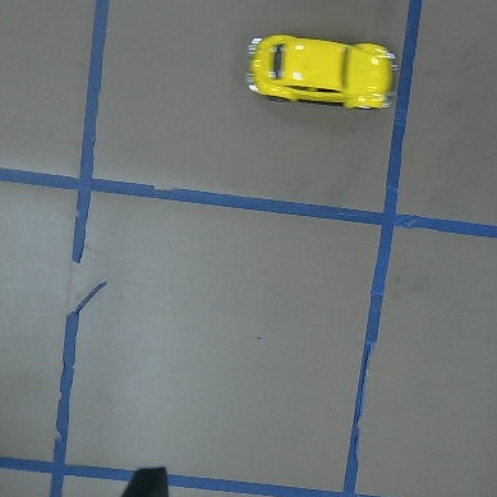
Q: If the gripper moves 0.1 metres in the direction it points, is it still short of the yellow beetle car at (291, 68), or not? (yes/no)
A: yes
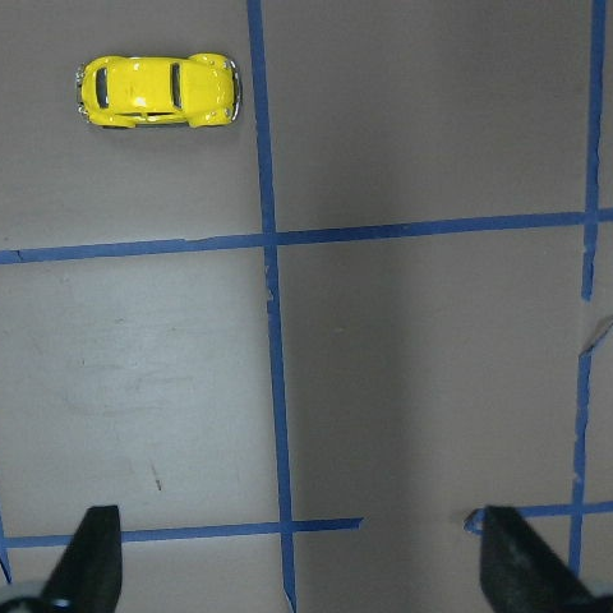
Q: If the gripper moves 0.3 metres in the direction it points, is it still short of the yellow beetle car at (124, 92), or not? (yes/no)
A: no
